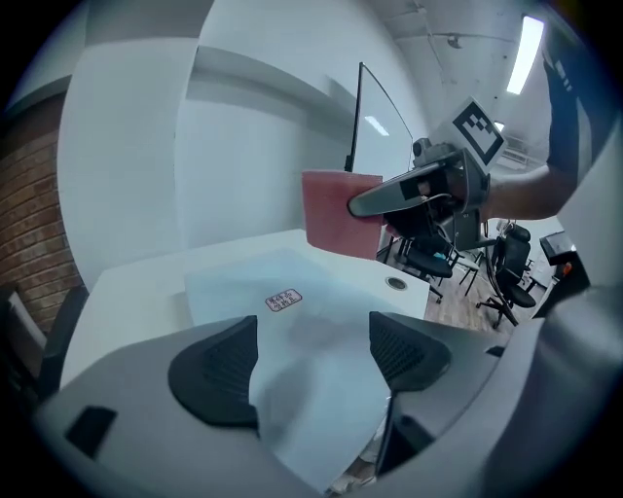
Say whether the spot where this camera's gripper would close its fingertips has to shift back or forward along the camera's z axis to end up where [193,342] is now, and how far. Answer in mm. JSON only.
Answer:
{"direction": "back", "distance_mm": 65}

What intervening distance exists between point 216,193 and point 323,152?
705mm

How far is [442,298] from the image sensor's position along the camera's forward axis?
4.932 ft

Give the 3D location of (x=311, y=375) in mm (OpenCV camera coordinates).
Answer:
(-3, 148, 136)

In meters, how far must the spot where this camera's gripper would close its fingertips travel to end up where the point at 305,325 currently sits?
0.117

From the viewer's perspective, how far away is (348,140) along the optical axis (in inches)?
38.73

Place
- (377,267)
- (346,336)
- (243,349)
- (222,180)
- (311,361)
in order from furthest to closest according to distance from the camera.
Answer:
(222,180) > (377,267) > (346,336) > (311,361) > (243,349)

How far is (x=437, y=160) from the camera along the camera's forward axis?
0.349 feet

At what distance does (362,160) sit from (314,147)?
0.317 metres

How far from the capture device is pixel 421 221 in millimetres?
153

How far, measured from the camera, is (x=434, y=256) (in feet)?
5.127

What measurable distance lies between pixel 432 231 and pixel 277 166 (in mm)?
765

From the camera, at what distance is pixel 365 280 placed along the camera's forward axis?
0.371 m

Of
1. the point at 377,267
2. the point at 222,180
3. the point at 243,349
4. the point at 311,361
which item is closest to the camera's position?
the point at 243,349

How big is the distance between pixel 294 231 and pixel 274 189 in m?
0.271

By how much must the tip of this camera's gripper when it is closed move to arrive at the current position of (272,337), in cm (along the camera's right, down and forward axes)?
(-6.5, 7.0, 6.9)

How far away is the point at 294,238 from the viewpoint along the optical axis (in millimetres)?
614

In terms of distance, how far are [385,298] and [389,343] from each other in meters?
0.280

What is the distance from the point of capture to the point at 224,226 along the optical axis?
0.628m

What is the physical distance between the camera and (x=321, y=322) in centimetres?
21.6

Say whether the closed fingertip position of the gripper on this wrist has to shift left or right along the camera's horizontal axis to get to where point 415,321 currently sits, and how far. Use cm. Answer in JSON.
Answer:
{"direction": "right", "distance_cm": 4.3}

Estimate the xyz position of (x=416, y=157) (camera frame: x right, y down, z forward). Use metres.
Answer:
(0.128, -0.113, 0.144)

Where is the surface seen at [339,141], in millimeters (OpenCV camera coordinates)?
(187, -772, 928)

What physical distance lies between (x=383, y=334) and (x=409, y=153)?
1.884 meters

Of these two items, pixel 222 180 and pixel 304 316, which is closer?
pixel 304 316

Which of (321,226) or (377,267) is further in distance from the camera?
(377,267)

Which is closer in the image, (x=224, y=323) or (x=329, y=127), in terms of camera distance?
(x=224, y=323)
